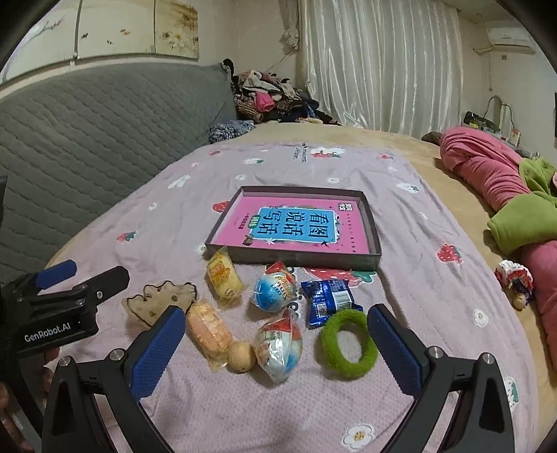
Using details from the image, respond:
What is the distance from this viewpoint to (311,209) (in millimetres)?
497

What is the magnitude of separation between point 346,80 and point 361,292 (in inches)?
100.49

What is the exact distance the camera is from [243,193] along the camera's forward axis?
0.556m

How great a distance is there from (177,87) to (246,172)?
0.813 metres

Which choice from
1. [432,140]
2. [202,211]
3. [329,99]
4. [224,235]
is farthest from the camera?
[329,99]

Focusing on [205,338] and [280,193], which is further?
[280,193]

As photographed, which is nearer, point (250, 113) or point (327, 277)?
point (327, 277)

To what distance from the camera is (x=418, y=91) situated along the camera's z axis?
1926 mm

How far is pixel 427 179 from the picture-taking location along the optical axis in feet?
2.168

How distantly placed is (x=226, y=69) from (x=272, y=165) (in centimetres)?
146.2

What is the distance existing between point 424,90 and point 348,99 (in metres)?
1.078

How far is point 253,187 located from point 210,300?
1.073ft

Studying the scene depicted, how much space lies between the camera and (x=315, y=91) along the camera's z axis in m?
2.182

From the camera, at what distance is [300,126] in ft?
4.791

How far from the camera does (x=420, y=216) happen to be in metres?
0.454

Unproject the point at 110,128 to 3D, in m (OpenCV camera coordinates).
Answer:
(-0.622, -0.381, 0.574)

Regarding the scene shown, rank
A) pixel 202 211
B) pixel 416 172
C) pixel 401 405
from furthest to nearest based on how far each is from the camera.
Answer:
pixel 416 172
pixel 202 211
pixel 401 405

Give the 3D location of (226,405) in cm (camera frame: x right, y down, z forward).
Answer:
(-5.5, 18.5, 16.7)

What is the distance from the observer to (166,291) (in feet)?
0.825

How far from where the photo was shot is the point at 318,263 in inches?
13.80

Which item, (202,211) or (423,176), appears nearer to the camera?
(202,211)

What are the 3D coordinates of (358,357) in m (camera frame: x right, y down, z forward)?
(0.093, 0.149, 0.209)

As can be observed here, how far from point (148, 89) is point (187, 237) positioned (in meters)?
0.847
